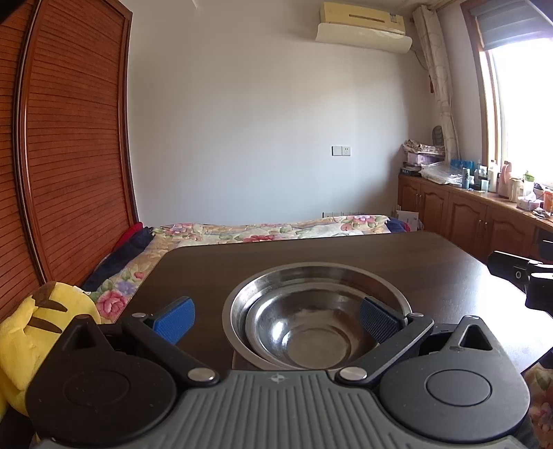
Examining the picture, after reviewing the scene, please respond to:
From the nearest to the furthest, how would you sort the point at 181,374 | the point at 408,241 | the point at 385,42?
1. the point at 181,374
2. the point at 408,241
3. the point at 385,42

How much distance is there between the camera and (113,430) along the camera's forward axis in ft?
0.113

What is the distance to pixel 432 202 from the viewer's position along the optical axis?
1685 millimetres

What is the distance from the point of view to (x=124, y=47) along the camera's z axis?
86.0 cm

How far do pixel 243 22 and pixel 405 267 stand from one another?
2.294 metres

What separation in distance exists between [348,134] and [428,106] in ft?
3.071

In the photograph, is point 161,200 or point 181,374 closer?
point 181,374

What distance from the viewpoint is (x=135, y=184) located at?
6.593 ft

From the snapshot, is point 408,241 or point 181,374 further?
point 408,241

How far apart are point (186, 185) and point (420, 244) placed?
196.0cm

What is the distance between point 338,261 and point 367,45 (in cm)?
220.8

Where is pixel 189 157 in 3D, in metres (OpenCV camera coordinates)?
(-0.750, -0.700, 1.984)

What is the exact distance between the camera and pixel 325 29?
1.479m

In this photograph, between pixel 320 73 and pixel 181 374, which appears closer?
pixel 181 374

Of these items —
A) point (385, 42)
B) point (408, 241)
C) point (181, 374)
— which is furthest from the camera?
point (385, 42)

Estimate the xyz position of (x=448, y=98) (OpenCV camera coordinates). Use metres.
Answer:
(1.396, -1.176, 1.537)

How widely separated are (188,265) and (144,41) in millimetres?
2360

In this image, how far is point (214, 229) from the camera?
4.777ft

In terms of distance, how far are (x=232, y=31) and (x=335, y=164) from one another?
1.491m

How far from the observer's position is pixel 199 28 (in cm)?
157.1

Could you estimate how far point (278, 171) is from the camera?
2.085m

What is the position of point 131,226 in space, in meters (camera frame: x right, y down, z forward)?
(-0.768, -0.079, 1.186)

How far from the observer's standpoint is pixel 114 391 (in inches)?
1.81
